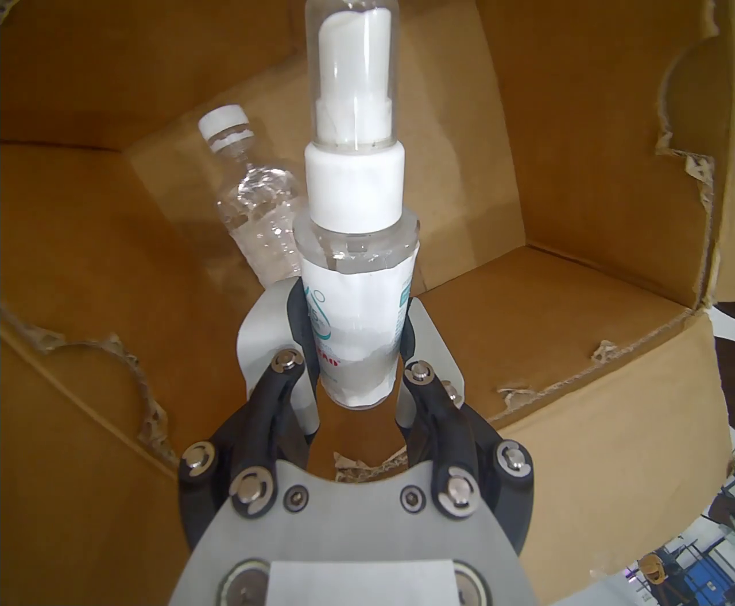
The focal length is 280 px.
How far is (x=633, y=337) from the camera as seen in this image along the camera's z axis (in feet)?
0.50

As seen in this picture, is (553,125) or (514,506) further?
(553,125)

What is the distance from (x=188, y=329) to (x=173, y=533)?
114 millimetres

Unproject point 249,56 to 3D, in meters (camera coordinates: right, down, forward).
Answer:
(-0.065, -0.149, 0.154)

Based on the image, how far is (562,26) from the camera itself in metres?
0.14

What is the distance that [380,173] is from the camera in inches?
2.86

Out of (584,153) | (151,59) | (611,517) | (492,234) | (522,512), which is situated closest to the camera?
(522,512)

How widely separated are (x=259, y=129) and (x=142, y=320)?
0.523 feet

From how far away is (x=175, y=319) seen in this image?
0.569ft

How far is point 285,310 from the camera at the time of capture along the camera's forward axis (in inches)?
4.18

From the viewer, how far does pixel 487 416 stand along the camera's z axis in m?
0.15

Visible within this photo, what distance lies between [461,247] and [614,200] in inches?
4.96

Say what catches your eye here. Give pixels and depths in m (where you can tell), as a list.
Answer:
- spray bottle (354, 189): 0.074 m
- water bottle (255, 212)

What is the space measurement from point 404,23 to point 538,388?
26.5 centimetres

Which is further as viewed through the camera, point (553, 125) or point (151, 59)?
point (553, 125)

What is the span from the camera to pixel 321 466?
165 millimetres

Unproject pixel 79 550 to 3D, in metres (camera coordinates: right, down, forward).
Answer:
(-0.093, 0.081, 0.078)

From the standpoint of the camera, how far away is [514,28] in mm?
170
